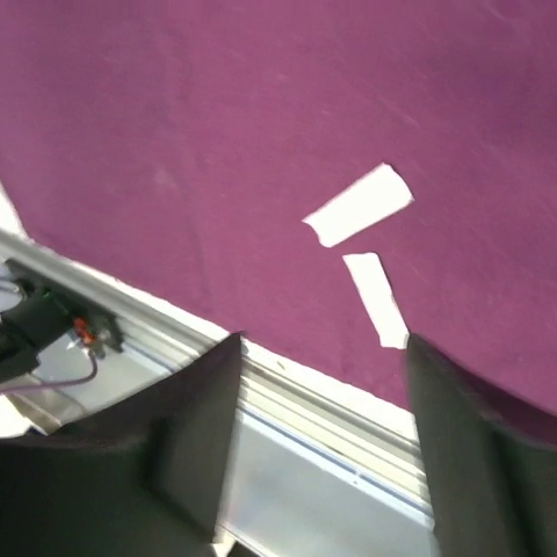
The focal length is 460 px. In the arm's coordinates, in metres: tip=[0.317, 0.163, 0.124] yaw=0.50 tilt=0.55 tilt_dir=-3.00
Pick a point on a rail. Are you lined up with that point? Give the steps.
Rail: pixel (331, 454)
Where the gripper would land: (439, 195)
Offset right in the image ≈ -0.065 m
Offset up in the image ≈ -0.313 m
Image right, in the arm's axes = (cos(yaw), sin(yaw)) = (cos(0.50), sin(0.50)) = (0.878, 0.479)
Image up, in the arm's axes = (-sin(yaw), cos(yaw)) = (-0.479, 0.878)
Move = offset right · image right + offset up · image up = -0.065 · (0.878, 0.479) + (-0.313) · (-0.479, 0.878) = (0.093, -0.306) m
Target = tip + move = (0.317, 0.163) + (0.093, -0.306) = (0.410, -0.143) m
Distance to move = √(0.093² + (-0.306)²) = 0.320 m
Lined up (within 0.02 m)? 0.320 ≥ 0.02, so no
